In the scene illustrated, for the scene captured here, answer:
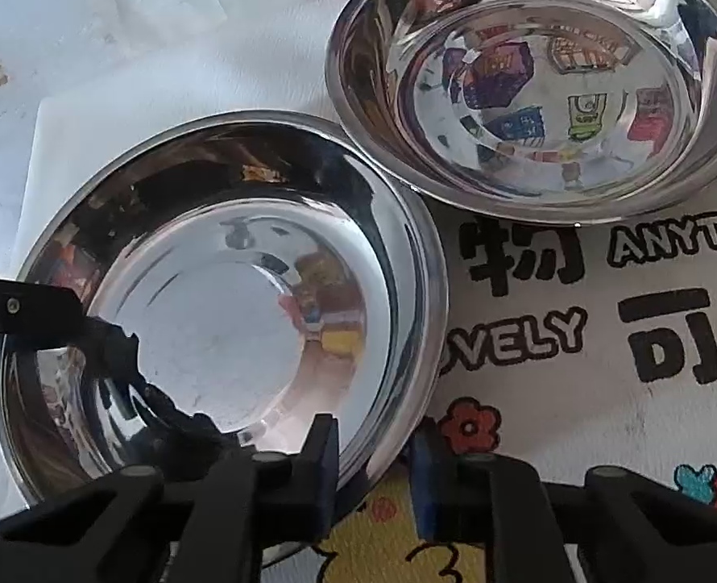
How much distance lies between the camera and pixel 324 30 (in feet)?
0.896

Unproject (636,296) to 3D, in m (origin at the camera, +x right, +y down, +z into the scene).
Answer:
(0.091, 0.002, 0.181)

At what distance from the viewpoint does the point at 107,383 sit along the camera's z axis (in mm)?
185

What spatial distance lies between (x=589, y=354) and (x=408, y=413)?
7.0 cm

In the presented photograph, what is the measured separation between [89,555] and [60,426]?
132 mm

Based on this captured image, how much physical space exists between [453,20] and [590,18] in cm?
6.0

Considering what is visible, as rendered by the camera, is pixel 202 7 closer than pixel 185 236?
No

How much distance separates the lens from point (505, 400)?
177mm

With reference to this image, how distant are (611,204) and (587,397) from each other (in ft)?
0.195

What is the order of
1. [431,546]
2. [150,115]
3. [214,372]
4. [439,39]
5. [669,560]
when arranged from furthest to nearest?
[150,115] > [439,39] > [214,372] > [431,546] > [669,560]

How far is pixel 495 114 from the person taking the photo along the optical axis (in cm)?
21.4

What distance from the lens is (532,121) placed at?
0.689ft

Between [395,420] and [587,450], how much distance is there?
6.5cm

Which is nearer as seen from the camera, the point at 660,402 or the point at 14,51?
the point at 660,402

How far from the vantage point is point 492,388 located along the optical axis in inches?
7.09

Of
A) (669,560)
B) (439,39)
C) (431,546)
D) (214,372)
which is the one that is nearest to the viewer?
(669,560)

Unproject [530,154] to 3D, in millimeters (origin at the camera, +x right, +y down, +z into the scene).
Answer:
(61, -49, 202)

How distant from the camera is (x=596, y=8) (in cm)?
22.2

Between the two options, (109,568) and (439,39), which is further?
(439,39)

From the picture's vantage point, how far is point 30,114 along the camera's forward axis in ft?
1.079

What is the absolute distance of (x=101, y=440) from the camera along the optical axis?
7.02 inches

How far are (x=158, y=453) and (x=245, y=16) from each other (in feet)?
0.761

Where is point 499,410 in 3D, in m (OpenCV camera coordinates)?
(0.043, 0.037, 0.177)
